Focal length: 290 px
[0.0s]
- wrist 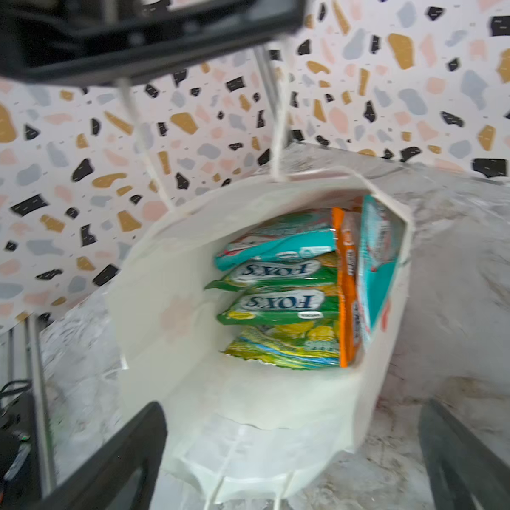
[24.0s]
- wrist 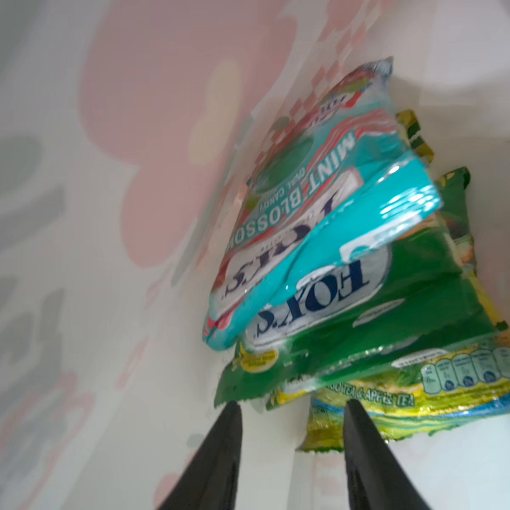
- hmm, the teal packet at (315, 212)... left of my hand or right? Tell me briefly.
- Right!
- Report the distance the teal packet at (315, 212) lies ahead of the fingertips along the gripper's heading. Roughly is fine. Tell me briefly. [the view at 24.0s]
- 5 cm forward.
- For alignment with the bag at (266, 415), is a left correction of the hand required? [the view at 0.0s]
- Yes
